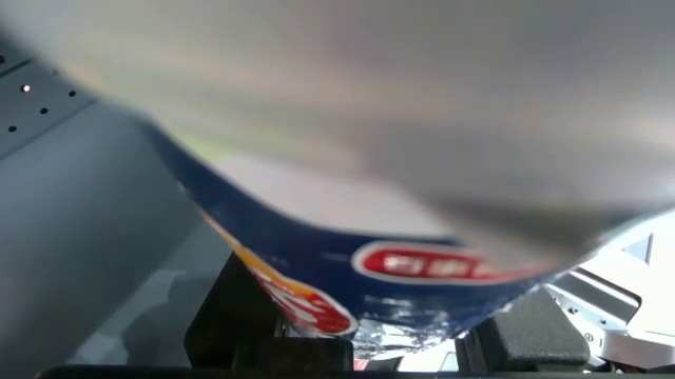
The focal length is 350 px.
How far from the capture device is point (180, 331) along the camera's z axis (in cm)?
22.3

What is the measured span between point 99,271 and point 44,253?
40 mm

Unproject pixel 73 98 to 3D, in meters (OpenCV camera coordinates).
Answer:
(-0.220, -0.080, 0.286)

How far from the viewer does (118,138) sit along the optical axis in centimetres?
28.6

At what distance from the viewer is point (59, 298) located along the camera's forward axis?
221 mm

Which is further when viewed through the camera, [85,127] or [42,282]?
[85,127]

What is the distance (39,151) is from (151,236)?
12.0 cm

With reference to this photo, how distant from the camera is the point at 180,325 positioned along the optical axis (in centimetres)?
22.5

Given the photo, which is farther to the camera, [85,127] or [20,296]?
[85,127]

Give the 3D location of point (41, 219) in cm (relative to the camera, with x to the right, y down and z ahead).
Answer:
(-21.1, 1.8, 24.5)

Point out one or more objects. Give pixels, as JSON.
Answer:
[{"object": "can", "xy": [423, 262]}]

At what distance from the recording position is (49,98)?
27.0cm

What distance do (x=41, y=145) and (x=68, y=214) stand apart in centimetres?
7.1

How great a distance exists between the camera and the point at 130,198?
0.262 m

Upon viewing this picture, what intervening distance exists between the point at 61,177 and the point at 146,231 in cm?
8.2

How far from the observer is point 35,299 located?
0.219 meters

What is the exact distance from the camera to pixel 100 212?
0.254 meters
